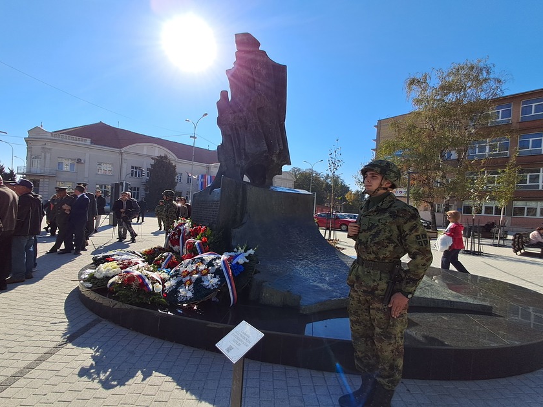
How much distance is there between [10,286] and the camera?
5.25m

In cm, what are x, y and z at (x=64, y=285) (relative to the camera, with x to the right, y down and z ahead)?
(-364, 145, 547)

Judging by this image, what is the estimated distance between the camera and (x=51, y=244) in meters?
9.94

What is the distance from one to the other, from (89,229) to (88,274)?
7155 mm

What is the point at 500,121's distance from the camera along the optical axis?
3116 centimetres

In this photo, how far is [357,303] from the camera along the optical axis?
7.84ft

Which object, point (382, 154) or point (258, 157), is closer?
point (258, 157)

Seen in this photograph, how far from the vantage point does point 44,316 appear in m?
4.00

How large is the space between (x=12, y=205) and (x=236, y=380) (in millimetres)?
4990

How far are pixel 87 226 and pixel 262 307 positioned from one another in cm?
902

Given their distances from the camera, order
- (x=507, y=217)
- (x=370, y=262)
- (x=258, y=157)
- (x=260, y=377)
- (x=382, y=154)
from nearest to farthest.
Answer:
(x=370, y=262), (x=260, y=377), (x=258, y=157), (x=382, y=154), (x=507, y=217)

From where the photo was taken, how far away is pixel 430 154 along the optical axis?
17.4m

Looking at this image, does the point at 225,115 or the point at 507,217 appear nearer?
the point at 225,115

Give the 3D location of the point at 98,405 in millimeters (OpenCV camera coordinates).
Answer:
(-1272, 1485, 2289)

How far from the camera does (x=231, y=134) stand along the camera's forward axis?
22.0ft

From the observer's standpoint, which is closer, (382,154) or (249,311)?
(249,311)

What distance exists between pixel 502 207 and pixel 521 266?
35.3ft

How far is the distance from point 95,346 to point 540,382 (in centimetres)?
430

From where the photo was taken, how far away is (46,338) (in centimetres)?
338

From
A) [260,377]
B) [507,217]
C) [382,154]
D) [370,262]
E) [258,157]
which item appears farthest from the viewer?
[507,217]

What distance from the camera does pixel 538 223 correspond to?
95.6ft

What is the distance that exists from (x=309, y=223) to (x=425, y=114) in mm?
16315

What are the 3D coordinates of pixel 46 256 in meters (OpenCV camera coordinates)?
(-5.77, 1.35, 8.00)
